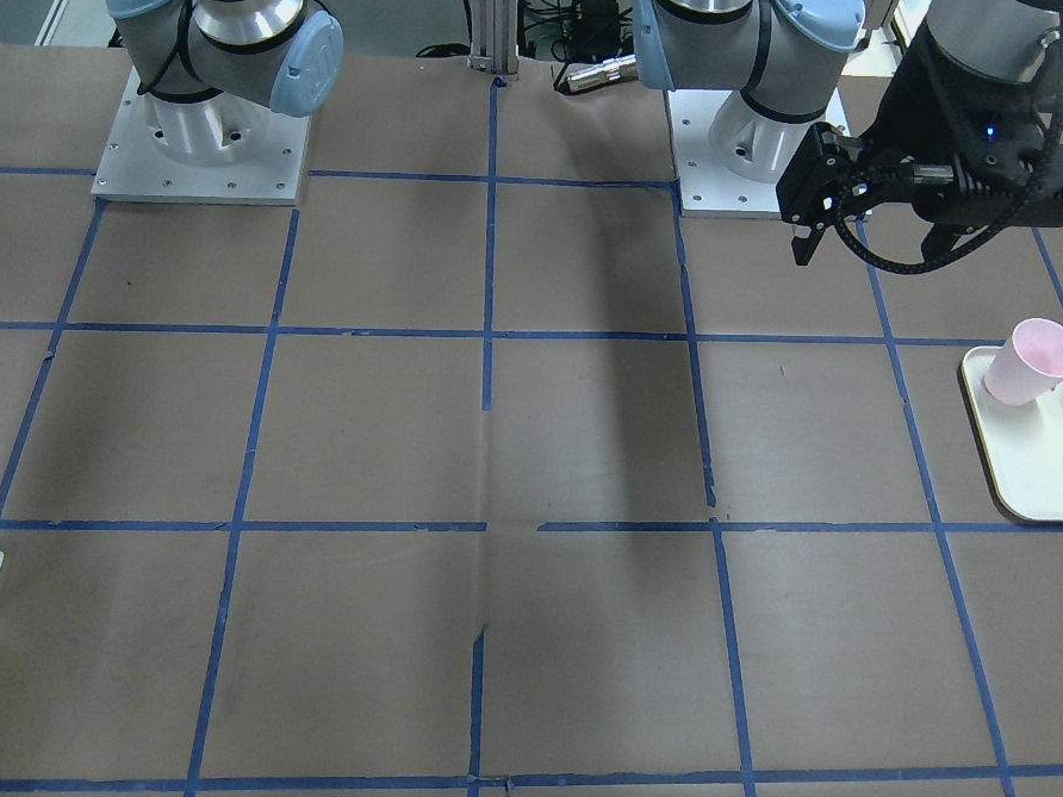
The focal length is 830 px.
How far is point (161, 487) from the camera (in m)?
0.862
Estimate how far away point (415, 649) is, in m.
0.789
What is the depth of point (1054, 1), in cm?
36.7
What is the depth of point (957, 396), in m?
0.955
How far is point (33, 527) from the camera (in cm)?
83.1
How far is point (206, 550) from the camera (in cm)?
82.8
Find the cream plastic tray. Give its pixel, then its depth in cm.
(1034, 468), 91.1 cm
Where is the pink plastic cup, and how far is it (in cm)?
(1038, 353), 94.0 cm
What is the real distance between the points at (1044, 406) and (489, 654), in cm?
68.5
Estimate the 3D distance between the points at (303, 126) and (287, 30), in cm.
25.8
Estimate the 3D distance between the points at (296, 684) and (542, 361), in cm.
42.3
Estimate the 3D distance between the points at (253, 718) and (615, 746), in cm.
32.8
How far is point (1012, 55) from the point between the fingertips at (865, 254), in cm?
18.8
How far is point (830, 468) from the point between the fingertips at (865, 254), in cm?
38.7
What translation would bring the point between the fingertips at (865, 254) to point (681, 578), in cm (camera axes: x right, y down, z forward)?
-8.6, 27.8, 26.3
